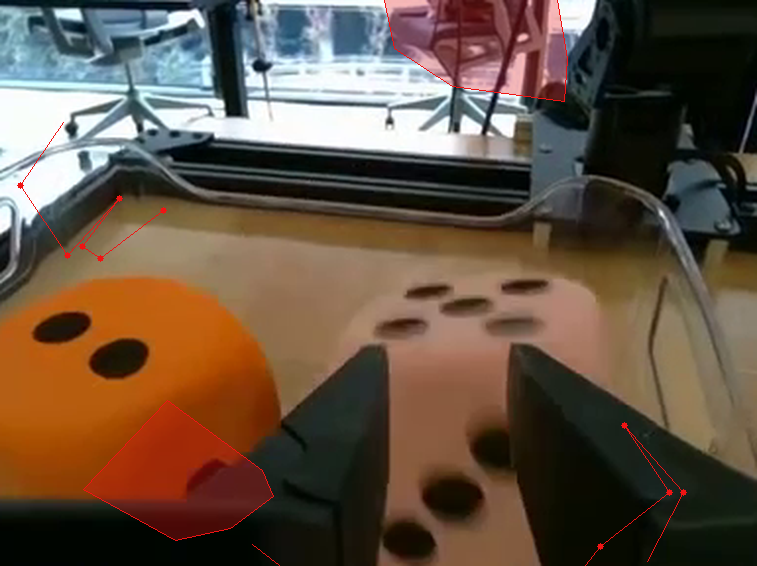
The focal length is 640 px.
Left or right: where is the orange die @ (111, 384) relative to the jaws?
left
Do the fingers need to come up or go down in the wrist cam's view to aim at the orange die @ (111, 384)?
down
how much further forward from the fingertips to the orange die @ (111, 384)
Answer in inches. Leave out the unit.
2.2
